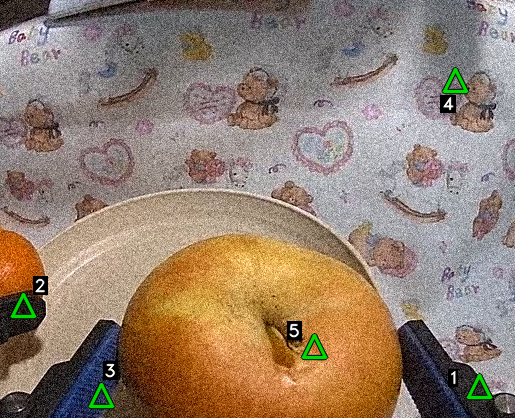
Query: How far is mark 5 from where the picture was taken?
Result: From the look of it, mark 5 is 8.7 cm from the camera.
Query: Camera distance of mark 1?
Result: Along the camera's viewing axis, mark 1 is 7.2 cm out.
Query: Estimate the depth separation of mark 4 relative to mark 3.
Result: Behind mark 3, at a greater camera distance, sits mark 4, by 10.1 cm.
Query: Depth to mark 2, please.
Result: From the look of it, mark 2 is 13.5 cm from the camera.
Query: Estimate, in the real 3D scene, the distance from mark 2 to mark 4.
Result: Mark 2 and mark 4 are 24.6 cm apart.
